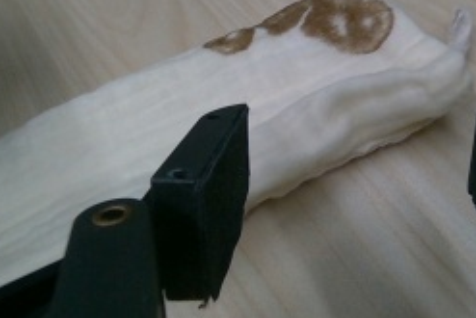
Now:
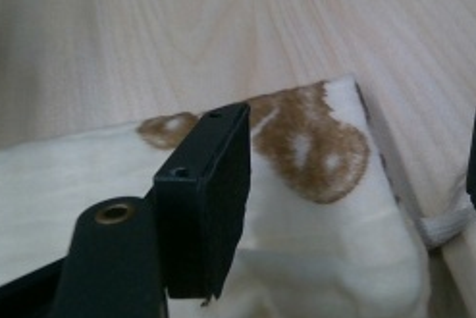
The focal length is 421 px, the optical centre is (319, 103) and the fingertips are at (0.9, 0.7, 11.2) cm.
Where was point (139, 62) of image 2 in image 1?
[82, 46]
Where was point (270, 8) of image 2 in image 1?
out of view
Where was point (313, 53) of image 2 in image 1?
[232, 7]
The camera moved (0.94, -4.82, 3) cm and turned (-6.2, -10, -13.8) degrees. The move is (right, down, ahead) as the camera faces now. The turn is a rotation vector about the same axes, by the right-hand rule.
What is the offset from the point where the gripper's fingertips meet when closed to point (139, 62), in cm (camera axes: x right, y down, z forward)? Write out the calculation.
Match in image 1: (82, 46)
Lens distortion: small
Without the rotation = (82, 46) rotated by (6.2, 10, 13.8) degrees = (190, -39)
Parallax in y = -39 - 62 = -101 px
Pixels from centre = -39 - 103 = -142 px
Depth = (focal length · move down - pixels from centre · move ahead) / parallax = (421 · (-4.82) - (-142) · 3) / (-101) = (-2029.22 - (-426)) / (-101) = -1603.22 / (-101) = 15.9 cm
Right of the camera = (x - centre x) · depth / focal length = (139 - 319) · 15.9 / 421 = -6.8 cm
Down from the camera = (y - centre y) · depth / focal length = (62 - 103) · 15.9 / 421 = -1.5 cm
Offset = (right, down, depth) - fingertips = (-6.8, -1.5, 15.9) - (0.9, 0.7, 11.2) = (-7.7, -2.2, 4.7) cm
Would the fingertips close on that exact spot? no
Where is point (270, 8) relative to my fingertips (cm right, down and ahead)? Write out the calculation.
Match in image 1: out of view, so can't triangulate
Depth by eye ≈ 16.5 cm
Right of the camera = (x - centre x) · depth / focal length = (270 - 319) · 16.5 / 421 = -1.9 cm
Down from the camera = (y - centre y) · depth / focal length = (8 - 103) · 16.5 / 421 = -3.7 cm
Offset = (right, down, depth) - fingertips = (-1.9, -3.7, 16.5) - (0.9, 0.7, 11.2) = (-2.8, -4.4, 5.3) cm
Would the fingertips close on that exact spot? no
